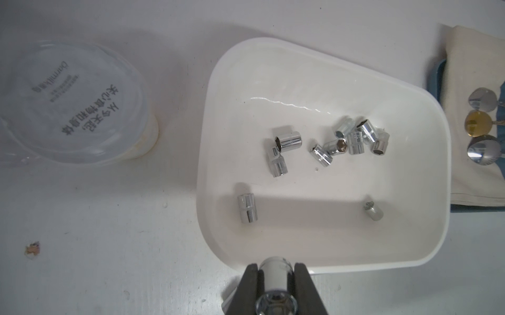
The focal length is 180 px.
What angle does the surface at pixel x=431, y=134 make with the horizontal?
Around 86 degrees

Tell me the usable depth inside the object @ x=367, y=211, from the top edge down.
Around 6.6 cm

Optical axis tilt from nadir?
Around 14 degrees

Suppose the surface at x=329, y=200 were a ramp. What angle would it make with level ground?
Around 1 degree

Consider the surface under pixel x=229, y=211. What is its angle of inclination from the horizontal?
Around 0 degrees

